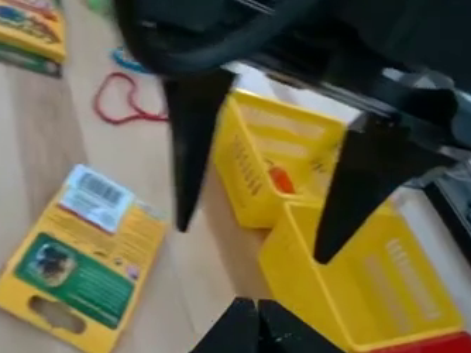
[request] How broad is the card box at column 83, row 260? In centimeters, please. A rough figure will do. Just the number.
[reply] 7
